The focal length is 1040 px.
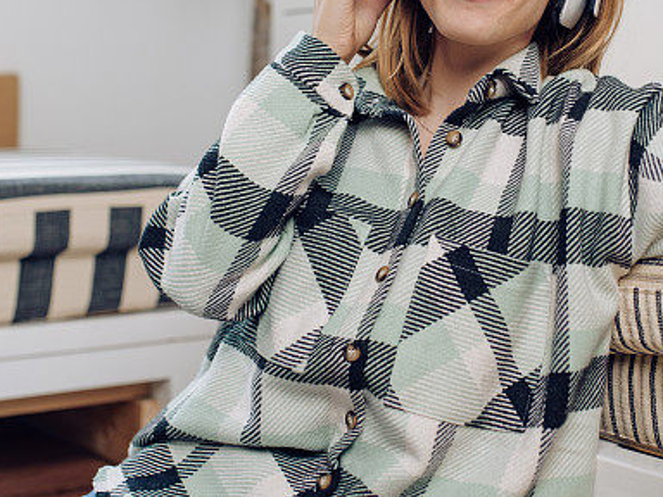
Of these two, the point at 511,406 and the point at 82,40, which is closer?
the point at 511,406

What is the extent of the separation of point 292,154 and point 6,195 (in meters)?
0.81

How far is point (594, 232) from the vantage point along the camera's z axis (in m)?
0.75

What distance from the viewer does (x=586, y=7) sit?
871mm

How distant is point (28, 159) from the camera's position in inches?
75.9

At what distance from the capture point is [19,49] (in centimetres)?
263

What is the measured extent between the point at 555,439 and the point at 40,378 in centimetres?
98

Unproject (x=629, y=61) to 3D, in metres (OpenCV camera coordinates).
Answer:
(0.48, -0.30, 1.61)

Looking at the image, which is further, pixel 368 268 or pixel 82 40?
pixel 82 40

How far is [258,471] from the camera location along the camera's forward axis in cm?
80

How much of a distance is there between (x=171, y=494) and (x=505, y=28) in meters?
0.45

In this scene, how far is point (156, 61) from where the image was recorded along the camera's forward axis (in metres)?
2.83

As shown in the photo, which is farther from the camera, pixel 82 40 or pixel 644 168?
pixel 82 40

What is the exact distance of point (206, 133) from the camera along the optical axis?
9.63ft

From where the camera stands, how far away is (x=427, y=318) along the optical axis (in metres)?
0.75

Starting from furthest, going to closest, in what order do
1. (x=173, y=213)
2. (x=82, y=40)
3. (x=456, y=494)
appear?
(x=82, y=40) > (x=173, y=213) > (x=456, y=494)

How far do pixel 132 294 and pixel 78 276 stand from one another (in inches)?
3.3

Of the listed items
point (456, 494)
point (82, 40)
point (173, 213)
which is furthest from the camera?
point (82, 40)

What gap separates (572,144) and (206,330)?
99 centimetres

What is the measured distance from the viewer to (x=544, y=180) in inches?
30.8

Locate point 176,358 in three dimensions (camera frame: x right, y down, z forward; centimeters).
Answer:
(-23, 17, 164)

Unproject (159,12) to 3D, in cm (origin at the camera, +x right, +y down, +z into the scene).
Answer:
(-46, -63, 280)

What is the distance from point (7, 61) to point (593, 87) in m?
2.08
